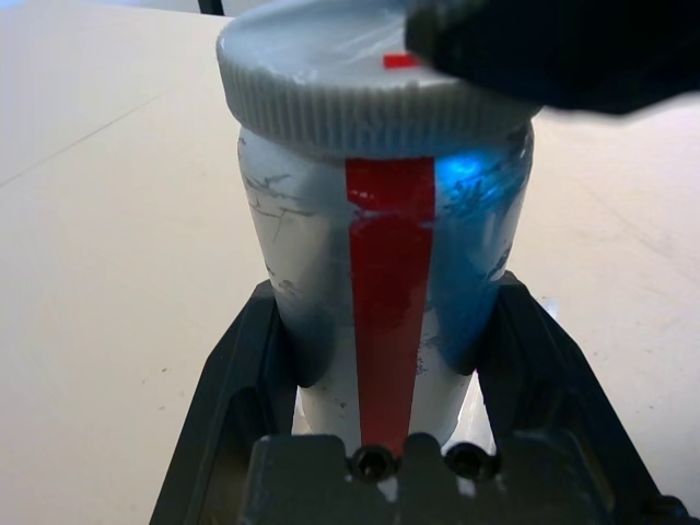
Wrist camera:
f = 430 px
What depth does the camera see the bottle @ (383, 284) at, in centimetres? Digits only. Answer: 7.1
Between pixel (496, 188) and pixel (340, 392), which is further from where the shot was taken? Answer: pixel (340, 392)
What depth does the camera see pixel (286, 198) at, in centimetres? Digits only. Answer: 6.5
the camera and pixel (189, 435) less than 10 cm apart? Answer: yes
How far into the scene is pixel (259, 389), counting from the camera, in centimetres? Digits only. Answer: 7.7
